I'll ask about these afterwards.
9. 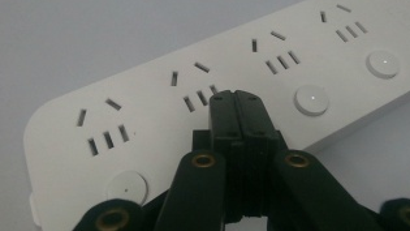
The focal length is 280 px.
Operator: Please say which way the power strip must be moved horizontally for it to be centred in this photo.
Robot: left
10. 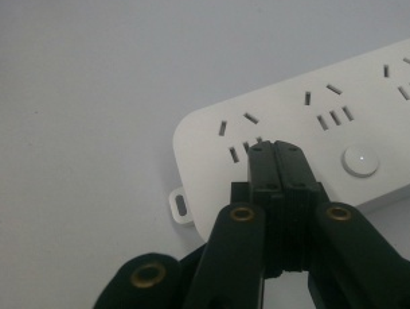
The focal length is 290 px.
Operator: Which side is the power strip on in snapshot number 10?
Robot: right
